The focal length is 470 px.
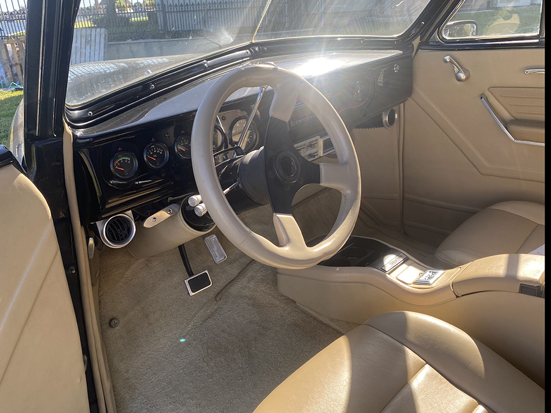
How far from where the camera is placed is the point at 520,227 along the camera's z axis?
1.94 meters

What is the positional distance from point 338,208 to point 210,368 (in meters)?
1.18

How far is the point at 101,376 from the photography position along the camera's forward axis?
159cm

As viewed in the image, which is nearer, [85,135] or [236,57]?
[85,135]

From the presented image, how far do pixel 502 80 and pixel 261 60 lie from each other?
3.55ft

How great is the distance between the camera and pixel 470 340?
4.03 ft

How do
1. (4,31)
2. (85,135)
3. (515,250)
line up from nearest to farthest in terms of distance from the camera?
1. (4,31)
2. (85,135)
3. (515,250)

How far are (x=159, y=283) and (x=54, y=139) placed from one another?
1.05m

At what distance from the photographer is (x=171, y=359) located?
1.92m

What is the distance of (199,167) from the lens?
106cm

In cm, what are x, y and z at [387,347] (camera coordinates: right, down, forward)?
(29, 37, 123)

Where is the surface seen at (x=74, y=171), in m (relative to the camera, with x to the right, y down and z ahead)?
(-0.56, -0.10, 1.29)

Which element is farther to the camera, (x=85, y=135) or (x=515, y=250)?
(x=515, y=250)

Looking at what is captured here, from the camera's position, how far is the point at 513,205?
2.09 metres

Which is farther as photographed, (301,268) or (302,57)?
(302,57)

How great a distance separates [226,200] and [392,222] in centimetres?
178

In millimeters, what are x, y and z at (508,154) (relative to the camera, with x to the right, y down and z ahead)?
(1071, -241, 2208)

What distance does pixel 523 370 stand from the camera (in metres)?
1.24

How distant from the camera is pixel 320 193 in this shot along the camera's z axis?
2719mm

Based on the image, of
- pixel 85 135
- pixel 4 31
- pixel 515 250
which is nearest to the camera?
pixel 4 31

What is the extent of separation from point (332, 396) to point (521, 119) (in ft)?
5.46

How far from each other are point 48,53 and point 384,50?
170cm

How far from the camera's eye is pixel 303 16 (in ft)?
6.82
